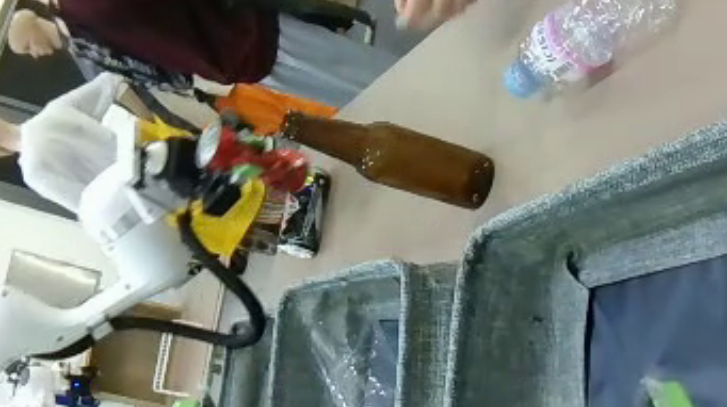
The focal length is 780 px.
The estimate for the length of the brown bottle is nineteen centimetres.
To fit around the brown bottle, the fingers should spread five centimetres.
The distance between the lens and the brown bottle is sixty-six centimetres.
